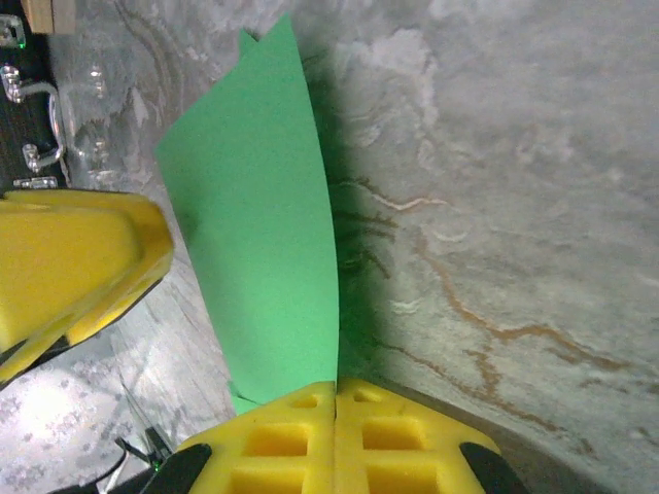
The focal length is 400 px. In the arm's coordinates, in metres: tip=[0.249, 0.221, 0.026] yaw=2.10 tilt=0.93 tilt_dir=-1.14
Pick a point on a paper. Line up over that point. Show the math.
Paper: pixel (263, 226)
Spot straight below the gripper: (374, 378)
Error right in the image ~ -0.037 m
Error up in the image ~ 0.032 m
Image right, in the arm's axes = (cos(yaw), sin(yaw)) = (cos(2.10), sin(2.10)) = (-0.505, 0.863)
Image up, in the arm's axes = (-sin(yaw), cos(yaw)) = (-0.863, -0.505)
Move = error right * image right + error up * image up = -0.037 * (-0.505, 0.863) + 0.032 * (-0.863, -0.505) = (-0.009, -0.048) m
Goal = tip + move = (0.249, 0.221) + (-0.009, -0.048) = (0.240, 0.173) m
Distance to move = sqrt((-0.009)**2 + (-0.048)**2) = 0.049 m
Already lined up (within 0.02 m)? 0.049 >= 0.02, so no
